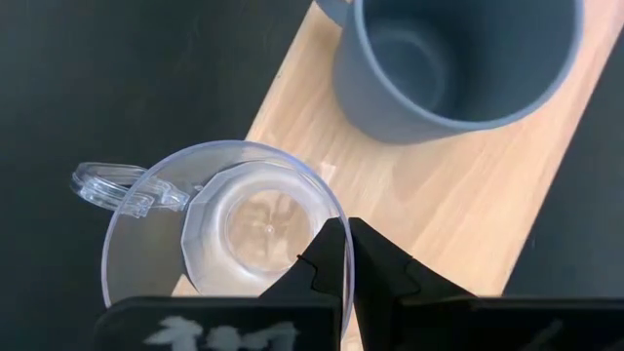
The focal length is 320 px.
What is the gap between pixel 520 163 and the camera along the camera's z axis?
232mm

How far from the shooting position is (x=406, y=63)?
0.209m

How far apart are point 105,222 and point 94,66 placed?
11.4 centimetres

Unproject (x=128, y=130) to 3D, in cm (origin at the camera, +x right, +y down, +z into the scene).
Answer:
(-13.6, -3.4, 23.2)

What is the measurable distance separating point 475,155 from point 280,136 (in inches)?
5.51

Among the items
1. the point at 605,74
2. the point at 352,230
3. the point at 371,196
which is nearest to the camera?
the point at 352,230

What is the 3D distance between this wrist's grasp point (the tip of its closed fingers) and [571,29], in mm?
120

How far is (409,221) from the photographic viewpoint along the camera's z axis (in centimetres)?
22.1

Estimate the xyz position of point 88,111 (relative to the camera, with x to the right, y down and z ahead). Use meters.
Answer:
(-0.164, -0.047, 0.229)

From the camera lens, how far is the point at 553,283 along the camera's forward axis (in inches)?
10.09

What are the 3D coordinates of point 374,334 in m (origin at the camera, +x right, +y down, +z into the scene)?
(0.014, 0.037, 0.074)

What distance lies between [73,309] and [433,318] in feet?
0.893

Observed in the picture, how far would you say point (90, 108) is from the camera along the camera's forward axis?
230 mm

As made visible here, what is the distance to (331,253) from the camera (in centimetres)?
7.7

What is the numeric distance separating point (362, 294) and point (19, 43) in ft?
0.965

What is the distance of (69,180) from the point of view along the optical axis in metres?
0.227

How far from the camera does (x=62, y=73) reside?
0.228m

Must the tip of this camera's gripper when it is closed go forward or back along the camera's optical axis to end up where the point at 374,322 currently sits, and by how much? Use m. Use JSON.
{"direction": "back", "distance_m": 0.036}

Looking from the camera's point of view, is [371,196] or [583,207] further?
[583,207]

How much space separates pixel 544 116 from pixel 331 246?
23.7 cm

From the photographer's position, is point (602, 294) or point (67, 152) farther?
point (602, 294)

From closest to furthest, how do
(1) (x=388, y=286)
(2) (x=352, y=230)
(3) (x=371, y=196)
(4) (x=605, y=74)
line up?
(1) (x=388, y=286)
(2) (x=352, y=230)
(3) (x=371, y=196)
(4) (x=605, y=74)

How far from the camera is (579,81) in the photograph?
0.240 meters

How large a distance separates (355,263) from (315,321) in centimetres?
5.5

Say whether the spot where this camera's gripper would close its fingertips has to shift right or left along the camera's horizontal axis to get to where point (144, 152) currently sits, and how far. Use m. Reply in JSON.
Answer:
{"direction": "left", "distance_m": 0.134}

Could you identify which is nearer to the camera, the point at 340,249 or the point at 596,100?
the point at 340,249

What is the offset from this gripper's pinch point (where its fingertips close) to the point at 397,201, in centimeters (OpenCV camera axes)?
(4.8, -0.1, 11.1)
